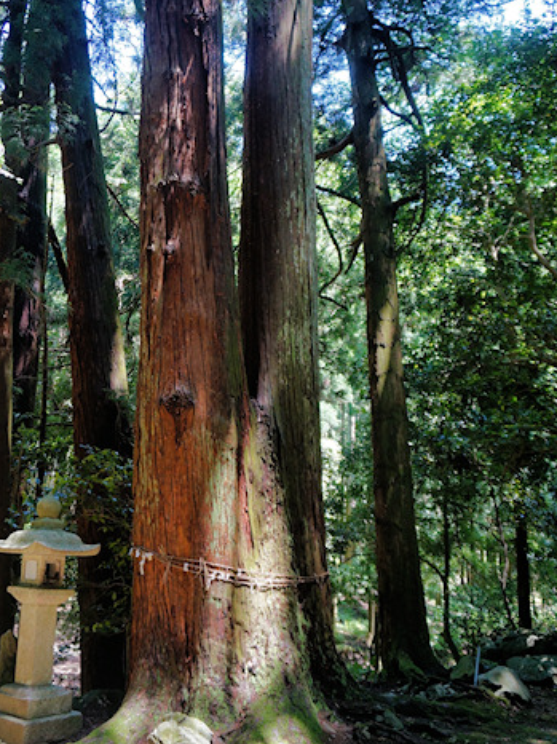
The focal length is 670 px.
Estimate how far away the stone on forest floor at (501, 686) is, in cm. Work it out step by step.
Edge pixels: (480, 673), (530, 701)
Real size ~ 37.8 cm
Size in pixels = sqrt((530 - 480)**2 + (701 - 673)**2) = 57 px
Depth = focal length * real size / size in pixels = 670 * 37.8 / 57 = 444.3 cm
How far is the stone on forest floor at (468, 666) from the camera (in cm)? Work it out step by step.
Edge pixels: (451, 680), (485, 659)
Real size ~ 30.1 cm
Size in pixels = sqrt((485 - 451)**2 + (680 - 659)**2) = 40 px
Depth = focal length * real size / size in pixels = 670 * 30.1 / 40 = 504.2 cm
